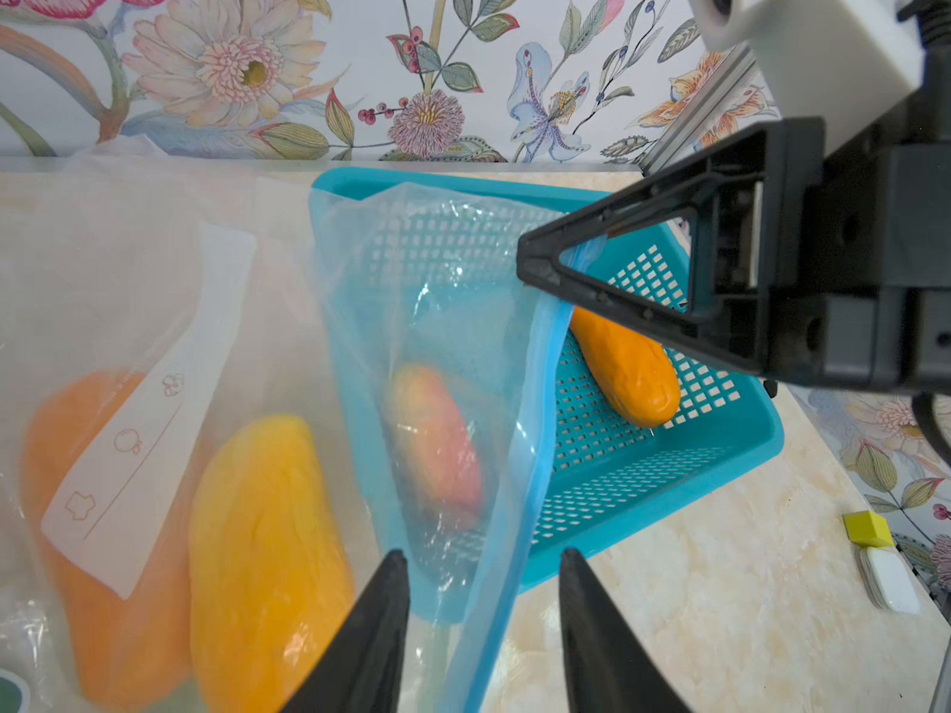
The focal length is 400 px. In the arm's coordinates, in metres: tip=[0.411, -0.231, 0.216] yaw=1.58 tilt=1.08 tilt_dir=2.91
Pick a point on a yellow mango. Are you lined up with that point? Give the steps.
Yellow mango: pixel (279, 640)
Going straight down, the gripper lands at: (356, 600)
Gap right in the picture: about -0.041 m
Gap up in the picture: about -0.015 m
Picture right, in the arm's axes = (cos(yaw), sin(yaw)) = (cos(1.58), sin(1.58)) = (-0.009, 1.000)
Picture up, in the arm's axes = (-sin(yaw), cos(yaw)) = (-1.000, -0.009)
Move = gap right * picture right + gap up * picture up = -0.041 * (-0.009, 1.000) + (-0.015) * (-1.000, -0.009) = (0.015, -0.041) m
Target = tip + move = (0.411, -0.231) + (0.015, -0.041) = (0.426, -0.272) m
Distance to move = sqrt(0.015^2 + (-0.041)^2) = 0.044 m
Lined up (within 0.02 m)? 0.044 >= 0.02, so no
